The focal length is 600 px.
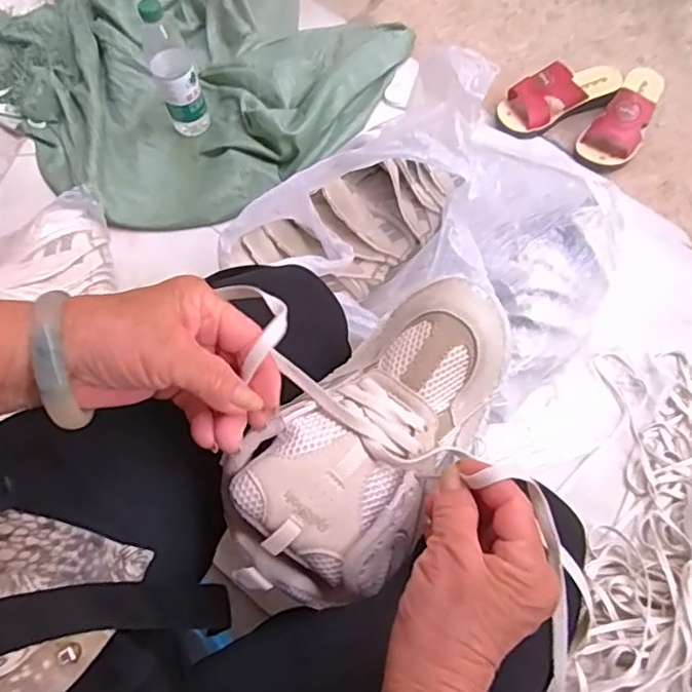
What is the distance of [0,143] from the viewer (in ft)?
3.364

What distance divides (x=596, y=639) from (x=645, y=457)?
0.793ft

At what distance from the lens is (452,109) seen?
55.4 centimetres

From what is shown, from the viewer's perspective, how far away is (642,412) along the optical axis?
31.51 inches

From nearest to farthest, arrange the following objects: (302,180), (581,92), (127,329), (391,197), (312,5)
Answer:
1. (127,329)
2. (302,180)
3. (391,197)
4. (581,92)
5. (312,5)

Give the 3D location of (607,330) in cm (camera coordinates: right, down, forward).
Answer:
(37.0, -2.3, 85.0)

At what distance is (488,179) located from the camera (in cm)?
58.0

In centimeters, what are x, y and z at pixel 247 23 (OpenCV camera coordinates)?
(-17.2, -56.6, 105.4)

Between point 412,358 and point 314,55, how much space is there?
0.810 meters

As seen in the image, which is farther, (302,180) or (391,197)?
(391,197)

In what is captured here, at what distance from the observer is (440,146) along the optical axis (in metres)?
0.557

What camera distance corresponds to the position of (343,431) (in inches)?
13.36

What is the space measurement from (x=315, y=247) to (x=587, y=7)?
2.710ft

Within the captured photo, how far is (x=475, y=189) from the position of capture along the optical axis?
56.4 cm

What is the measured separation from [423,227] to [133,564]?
621 millimetres

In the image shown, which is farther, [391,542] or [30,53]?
[30,53]

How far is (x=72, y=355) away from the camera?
268 millimetres

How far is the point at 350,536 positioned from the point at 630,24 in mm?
1204

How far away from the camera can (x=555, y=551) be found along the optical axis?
0.346m

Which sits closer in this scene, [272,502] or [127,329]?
[127,329]

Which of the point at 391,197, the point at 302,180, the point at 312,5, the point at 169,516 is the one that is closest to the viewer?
the point at 169,516

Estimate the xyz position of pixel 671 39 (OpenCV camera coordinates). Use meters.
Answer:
(0.610, -0.574, 1.124)

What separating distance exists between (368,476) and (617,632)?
508mm
